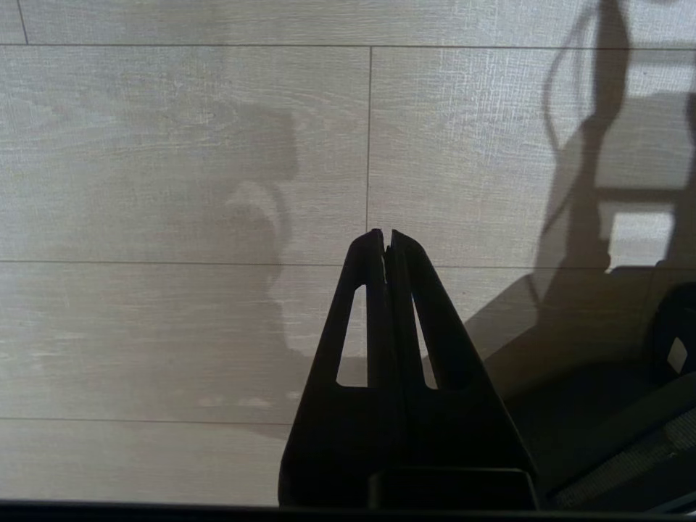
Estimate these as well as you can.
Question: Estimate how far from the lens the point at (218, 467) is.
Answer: 22.3 in

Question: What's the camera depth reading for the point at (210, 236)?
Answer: 17.9 in

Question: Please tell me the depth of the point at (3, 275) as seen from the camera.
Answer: 18.7 in

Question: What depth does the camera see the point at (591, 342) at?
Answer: 19.5 in

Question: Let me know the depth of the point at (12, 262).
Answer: 18.5 in

